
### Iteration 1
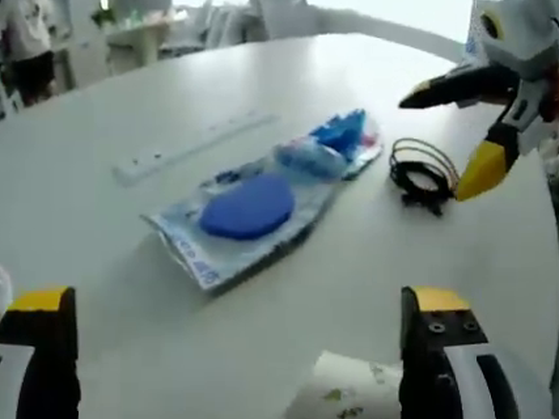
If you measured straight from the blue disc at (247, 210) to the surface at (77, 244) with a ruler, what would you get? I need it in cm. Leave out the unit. 18.7
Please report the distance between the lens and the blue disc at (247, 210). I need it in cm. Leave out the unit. 28.2
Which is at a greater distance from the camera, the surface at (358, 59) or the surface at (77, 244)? surface at (358, 59)
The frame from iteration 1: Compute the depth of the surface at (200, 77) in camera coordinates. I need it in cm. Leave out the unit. 64.8
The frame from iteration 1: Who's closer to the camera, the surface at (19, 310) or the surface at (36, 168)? surface at (19, 310)

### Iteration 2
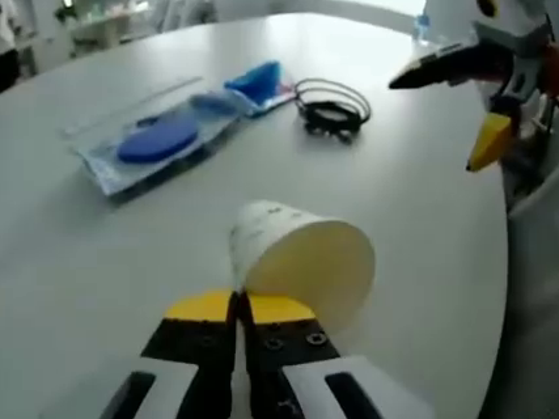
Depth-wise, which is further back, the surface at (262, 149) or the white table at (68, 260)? surface at (262, 149)

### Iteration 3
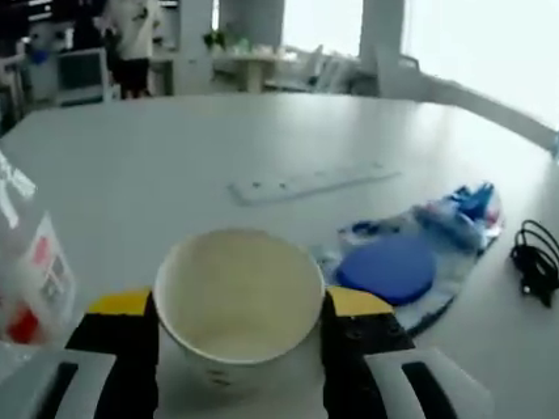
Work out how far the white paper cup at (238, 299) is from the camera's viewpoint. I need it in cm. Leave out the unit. 13.1

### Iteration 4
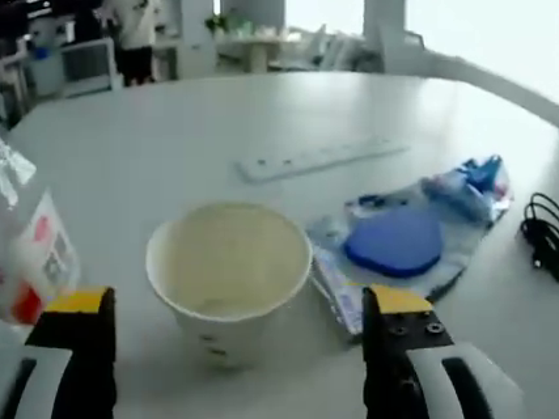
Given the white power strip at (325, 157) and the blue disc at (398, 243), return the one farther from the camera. white power strip
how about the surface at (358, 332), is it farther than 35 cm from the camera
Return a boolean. False
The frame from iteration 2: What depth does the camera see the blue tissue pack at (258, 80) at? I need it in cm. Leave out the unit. 39.5
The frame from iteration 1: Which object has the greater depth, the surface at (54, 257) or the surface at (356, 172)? surface at (356, 172)
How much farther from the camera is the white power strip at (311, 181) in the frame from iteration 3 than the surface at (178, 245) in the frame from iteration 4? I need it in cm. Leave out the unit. 23.9
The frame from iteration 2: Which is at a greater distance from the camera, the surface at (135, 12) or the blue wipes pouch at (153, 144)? surface at (135, 12)
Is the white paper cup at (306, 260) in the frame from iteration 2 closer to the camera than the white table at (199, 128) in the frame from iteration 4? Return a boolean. True
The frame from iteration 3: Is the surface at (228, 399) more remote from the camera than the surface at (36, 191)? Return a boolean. False
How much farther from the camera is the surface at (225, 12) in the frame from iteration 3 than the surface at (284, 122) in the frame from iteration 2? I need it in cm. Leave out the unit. 456.6
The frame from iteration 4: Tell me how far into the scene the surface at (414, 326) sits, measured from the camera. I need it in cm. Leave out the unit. 8.4
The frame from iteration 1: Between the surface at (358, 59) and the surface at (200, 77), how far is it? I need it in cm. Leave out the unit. 64.4
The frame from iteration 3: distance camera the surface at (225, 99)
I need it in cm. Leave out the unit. 75.2
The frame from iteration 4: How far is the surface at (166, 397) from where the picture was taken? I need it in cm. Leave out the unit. 12.1
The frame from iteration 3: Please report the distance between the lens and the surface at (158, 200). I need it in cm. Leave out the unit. 28.6
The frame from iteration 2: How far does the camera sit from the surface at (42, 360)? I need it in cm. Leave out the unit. 11.7
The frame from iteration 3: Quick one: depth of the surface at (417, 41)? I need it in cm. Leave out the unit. 204.4
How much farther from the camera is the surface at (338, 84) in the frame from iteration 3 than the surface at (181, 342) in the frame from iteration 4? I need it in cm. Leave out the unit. 205.4
